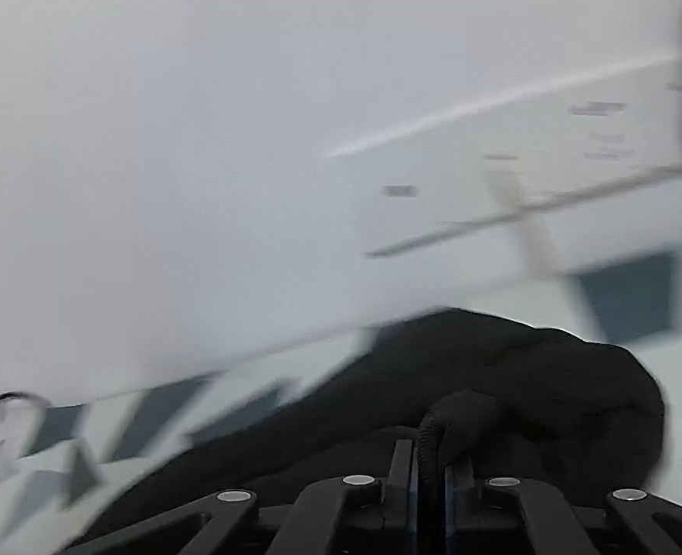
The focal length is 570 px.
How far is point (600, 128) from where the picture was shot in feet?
1.32

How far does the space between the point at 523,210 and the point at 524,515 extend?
398 mm

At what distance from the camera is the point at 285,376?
0.49 metres

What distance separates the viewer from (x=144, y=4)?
1.386 ft

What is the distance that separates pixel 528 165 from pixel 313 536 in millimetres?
405

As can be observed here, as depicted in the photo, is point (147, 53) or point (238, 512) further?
point (147, 53)

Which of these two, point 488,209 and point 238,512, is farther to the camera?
point 488,209

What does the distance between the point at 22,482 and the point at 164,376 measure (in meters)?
0.21

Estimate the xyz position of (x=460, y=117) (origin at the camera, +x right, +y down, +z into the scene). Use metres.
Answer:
(0.089, -0.125, 0.425)

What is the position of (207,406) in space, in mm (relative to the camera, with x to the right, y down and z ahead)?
(-122, 114, 499)

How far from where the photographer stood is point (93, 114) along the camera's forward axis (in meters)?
0.47

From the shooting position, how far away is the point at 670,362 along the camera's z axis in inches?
12.03

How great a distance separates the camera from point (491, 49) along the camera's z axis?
15.67 inches

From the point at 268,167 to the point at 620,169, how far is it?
287 millimetres

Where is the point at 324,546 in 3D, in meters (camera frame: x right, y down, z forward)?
(-0.003, 0.036, 0.071)

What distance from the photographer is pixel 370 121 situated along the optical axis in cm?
44.1

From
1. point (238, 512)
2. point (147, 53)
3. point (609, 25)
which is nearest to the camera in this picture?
point (238, 512)

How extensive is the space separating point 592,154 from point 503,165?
72 millimetres

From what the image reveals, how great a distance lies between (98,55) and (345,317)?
0.33 m

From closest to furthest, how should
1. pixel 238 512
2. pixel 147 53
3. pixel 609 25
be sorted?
pixel 238 512
pixel 609 25
pixel 147 53

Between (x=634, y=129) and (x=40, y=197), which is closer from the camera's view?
(x=634, y=129)

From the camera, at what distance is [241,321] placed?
21.52 inches

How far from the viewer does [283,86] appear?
0.44m
